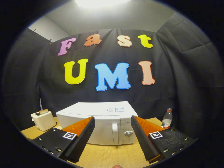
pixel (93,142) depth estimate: 11 inches
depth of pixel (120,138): 10 inches
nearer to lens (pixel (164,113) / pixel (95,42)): Pixel (164,113)
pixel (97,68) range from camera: 30 inches
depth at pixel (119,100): 28 inches
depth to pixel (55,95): 28 inches
